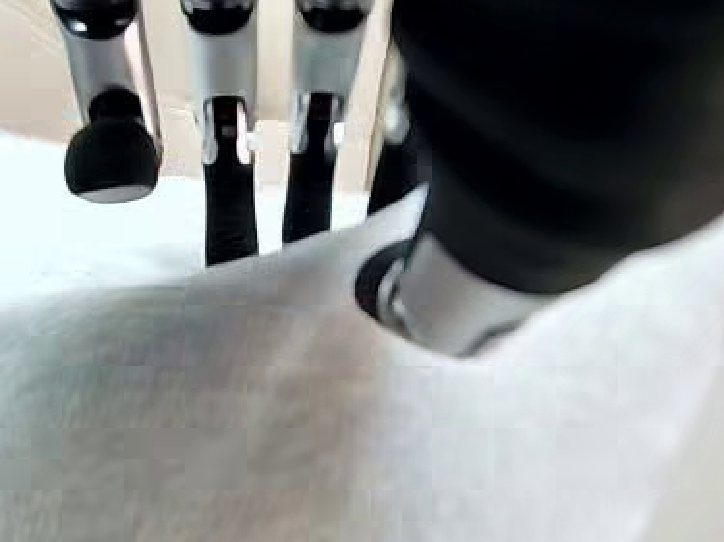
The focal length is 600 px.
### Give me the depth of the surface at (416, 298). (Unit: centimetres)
In this image, the depth of the surface at (416, 298) is roughly 10.0 centimetres.

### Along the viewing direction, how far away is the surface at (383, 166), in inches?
From the lens, the surface at (383, 166) is about 5.1 inches away.

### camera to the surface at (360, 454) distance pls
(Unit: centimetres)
The surface at (360, 454) is at a depth of 11.7 centimetres.

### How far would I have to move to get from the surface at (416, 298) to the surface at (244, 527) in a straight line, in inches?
A straight line from the surface at (416, 298) to the surface at (244, 527) would be 2.0 inches long.

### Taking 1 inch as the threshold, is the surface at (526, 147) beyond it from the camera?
Yes

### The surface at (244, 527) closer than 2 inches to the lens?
No

